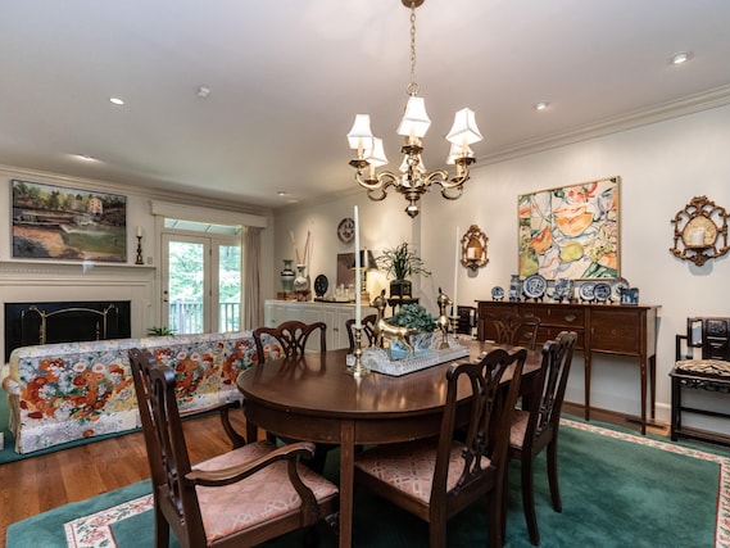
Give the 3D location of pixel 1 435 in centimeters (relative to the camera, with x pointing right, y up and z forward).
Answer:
(-255, -113, 275)

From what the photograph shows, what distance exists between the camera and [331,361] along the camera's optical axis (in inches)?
87.5

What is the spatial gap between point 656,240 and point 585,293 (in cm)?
68

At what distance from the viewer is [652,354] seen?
10.4ft

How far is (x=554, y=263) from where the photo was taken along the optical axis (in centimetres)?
375

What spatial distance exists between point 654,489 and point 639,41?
260 cm

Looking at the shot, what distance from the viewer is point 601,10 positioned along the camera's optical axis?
204 cm

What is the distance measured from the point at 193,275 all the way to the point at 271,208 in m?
1.90

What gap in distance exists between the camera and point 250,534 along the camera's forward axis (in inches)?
48.5

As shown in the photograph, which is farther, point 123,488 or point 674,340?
point 674,340

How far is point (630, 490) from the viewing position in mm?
2192

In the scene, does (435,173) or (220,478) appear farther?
(435,173)

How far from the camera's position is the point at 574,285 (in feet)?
11.9

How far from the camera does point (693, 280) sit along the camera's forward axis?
9.98 feet

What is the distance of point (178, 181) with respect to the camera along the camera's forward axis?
18.2ft

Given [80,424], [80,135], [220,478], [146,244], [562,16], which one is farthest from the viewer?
[146,244]

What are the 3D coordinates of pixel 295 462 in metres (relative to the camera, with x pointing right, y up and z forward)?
(-0.23, -0.62, 1.29)

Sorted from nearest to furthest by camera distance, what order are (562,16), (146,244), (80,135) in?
(562,16), (80,135), (146,244)

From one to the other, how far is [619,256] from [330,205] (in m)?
4.21

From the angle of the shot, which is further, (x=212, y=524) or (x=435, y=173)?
(x=435, y=173)

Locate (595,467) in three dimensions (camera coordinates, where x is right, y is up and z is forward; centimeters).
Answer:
(146, -122, 246)

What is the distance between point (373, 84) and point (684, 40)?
1885mm

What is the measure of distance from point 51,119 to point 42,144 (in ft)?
2.77
